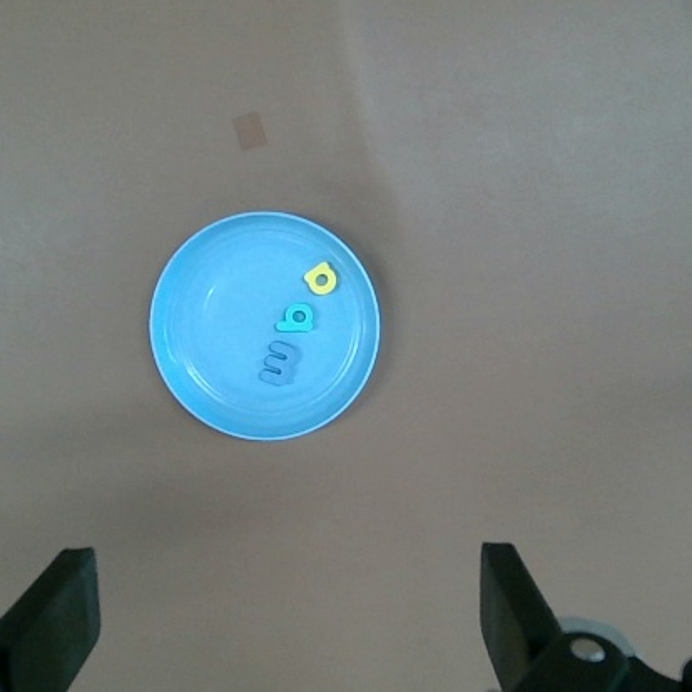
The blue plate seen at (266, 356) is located 41.8 centimetres from the end effector's fingertips.
